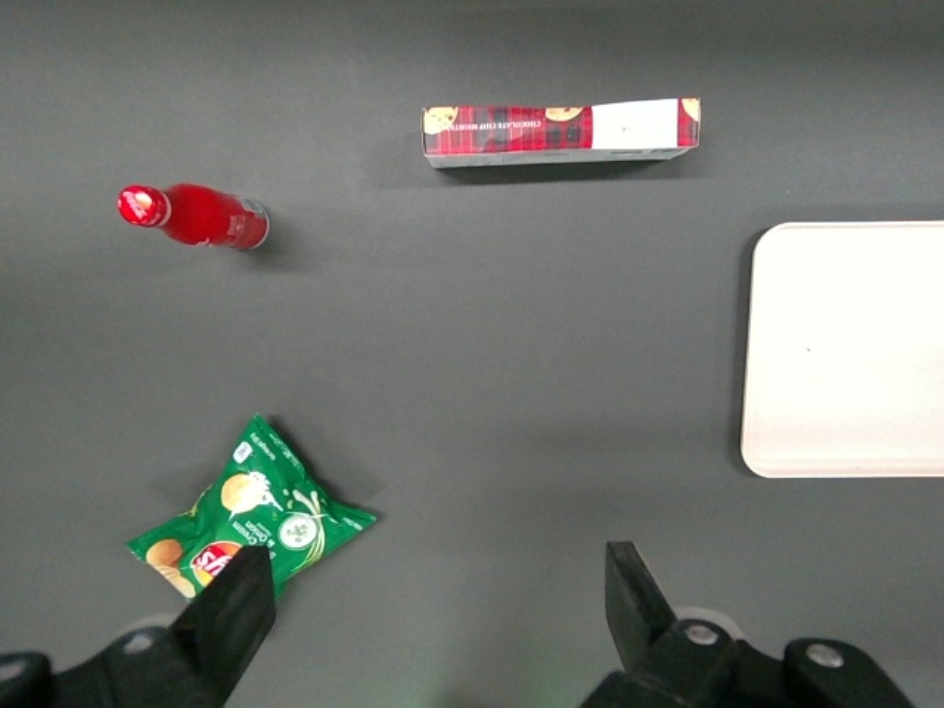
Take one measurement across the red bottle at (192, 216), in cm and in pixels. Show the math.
Physical span ≈ 4.7 cm
Endpoints: (189, 245), (197, 185)
Span in the image = sqrt((197 - 189)^2 + (245 - 185)^2) = 61 px
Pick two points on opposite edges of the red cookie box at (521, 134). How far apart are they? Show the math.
Physical span ≈ 23.5 cm
Endpoints: (422, 138), (699, 128)
Span in the image = sqrt((699 - 422)^2 + (138 - 128)^2) = 277 px
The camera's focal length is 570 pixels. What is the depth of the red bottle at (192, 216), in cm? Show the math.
Distance = focal length * physical span / span in the image = 570 * 4.7 / 61 = 43.9 cm
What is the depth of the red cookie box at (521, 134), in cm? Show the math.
Distance = focal length * physical span / span in the image = 570 * 23.5 / 277 = 48.4 cm
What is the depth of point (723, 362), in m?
0.608
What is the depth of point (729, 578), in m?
0.653
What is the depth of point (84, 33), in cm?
55.0
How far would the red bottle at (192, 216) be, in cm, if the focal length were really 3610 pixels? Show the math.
Distance = focal length * physical span / span in the image = 3610 * 4.7 / 61 = 278.1 cm
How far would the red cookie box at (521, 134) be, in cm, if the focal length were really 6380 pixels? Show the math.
Distance = focal length * physical span / span in the image = 6380 * 23.5 / 277 = 541.3 cm
